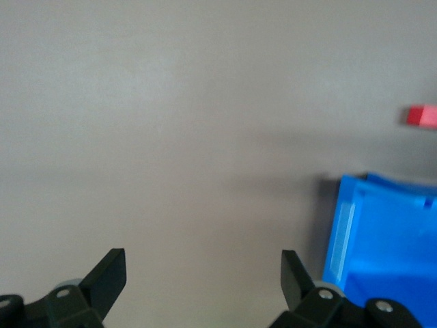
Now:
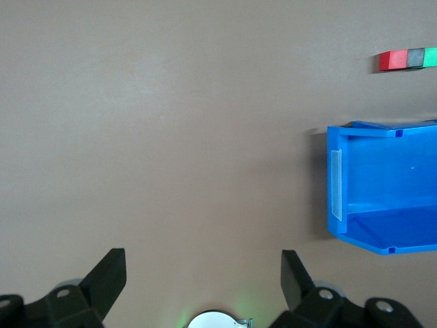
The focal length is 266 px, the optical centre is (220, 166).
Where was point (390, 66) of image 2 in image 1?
[420, 123]
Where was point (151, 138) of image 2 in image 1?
[142, 150]
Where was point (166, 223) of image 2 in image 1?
[141, 248]
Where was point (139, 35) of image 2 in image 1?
[150, 32]
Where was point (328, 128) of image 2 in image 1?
[343, 177]
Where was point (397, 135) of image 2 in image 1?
[426, 204]
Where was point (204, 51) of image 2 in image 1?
[221, 64]
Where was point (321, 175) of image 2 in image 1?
[324, 225]
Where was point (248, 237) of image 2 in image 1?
[232, 279]
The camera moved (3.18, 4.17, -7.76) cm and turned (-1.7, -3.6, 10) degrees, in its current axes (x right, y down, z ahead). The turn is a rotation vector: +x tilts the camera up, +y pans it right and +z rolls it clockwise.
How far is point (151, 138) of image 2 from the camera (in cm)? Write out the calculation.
Match in image 1: (142, 150)
Lens distortion: small
With the camera's turn undone = (142, 150) rotated by (1.7, 3.6, -10) degrees = (157, 155)
Disparity in y = 155 - 138 = 17 px
Pixels from centre = 155 - 166 = -11 px
Depth = (focal length · move down - pixels from centre · move ahead) / disparity = (266 · 4.17 - (-11) · (-7.76)) / 17 = (1109.22 - 85.36) / 17 = 1023.86 / 17 = 60.2 cm
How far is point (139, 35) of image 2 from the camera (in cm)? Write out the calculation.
Match in image 1: (150, 32)
Lens distortion: small
With the camera's turn undone = (150, 32) rotated by (1.7, 3.6, -10) degrees = (144, 37)
Disparity in x = 144 - 139 = 5 px, too small to triangulate
Depth by eye ≈ 54.5 cm
